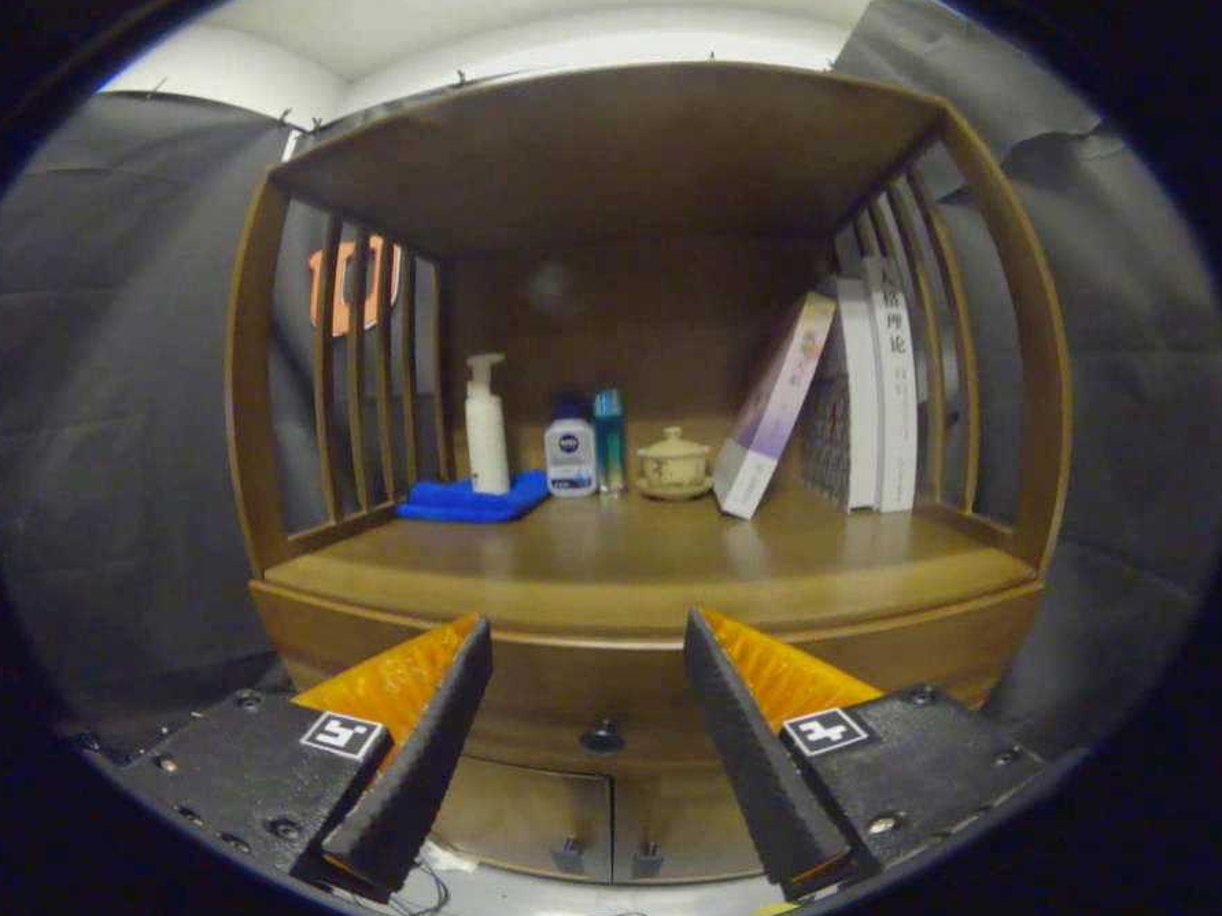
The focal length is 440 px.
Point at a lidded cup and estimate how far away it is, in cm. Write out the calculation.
Location: (674, 462)
Edge pixels: (638, 462), (708, 462)
Size in pixels = 708 − 638 = 70 px
True size ≈ 7.5 cm
Distance = focal length × true size ÷ size in pixels = 440 × 7.5 ÷ 70 = 47.1 cm
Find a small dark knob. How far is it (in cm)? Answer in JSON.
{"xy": [601, 735], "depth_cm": 19.1}
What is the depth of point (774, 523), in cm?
35.0
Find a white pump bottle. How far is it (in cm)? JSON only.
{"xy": [486, 424], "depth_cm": 49.6}
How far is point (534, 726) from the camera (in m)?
0.20
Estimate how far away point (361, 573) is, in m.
0.28
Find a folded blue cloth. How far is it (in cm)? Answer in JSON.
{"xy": [472, 499], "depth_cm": 43.5}
